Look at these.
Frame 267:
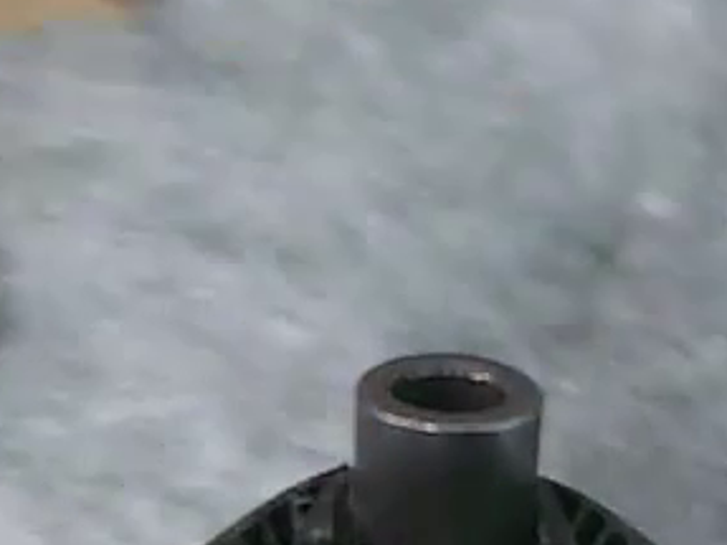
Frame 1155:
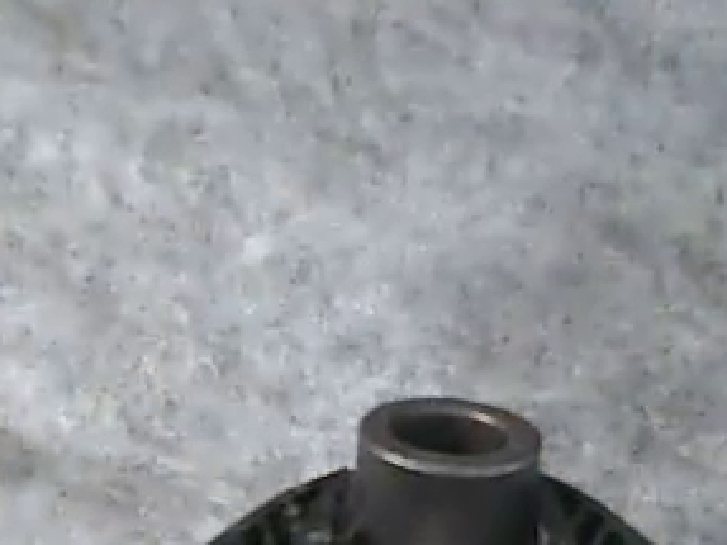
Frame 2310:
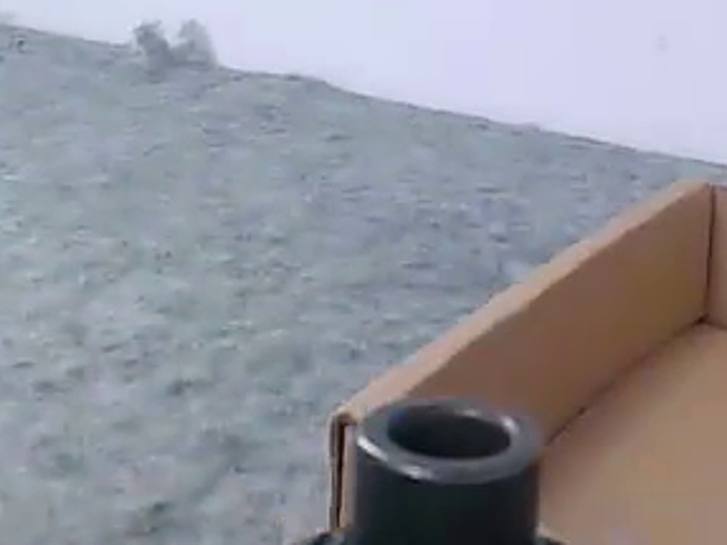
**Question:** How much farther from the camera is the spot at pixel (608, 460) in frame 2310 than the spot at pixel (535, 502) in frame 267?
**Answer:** 13.2 cm

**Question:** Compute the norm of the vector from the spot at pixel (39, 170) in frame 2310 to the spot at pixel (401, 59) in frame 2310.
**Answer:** About 15.8 cm

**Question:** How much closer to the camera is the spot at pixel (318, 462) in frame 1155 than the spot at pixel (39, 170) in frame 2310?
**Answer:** 26.5 cm

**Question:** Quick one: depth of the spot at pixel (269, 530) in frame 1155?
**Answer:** About 11.7 cm

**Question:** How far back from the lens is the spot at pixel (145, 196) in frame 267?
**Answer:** About 14.8 cm

